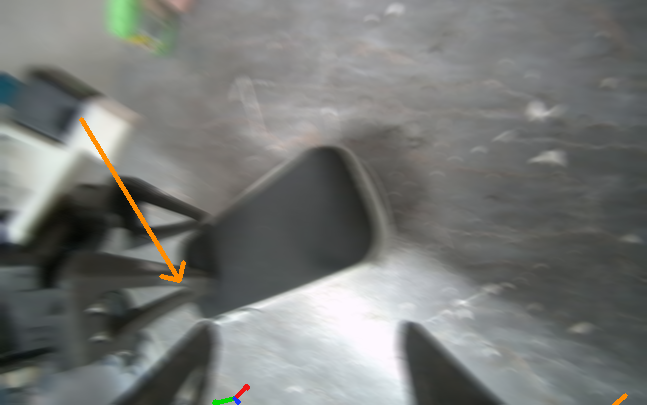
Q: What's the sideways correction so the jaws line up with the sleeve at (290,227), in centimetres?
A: left: 1.4
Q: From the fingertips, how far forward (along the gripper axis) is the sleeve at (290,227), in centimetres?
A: 5.6
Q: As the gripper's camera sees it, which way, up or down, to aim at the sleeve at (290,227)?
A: up
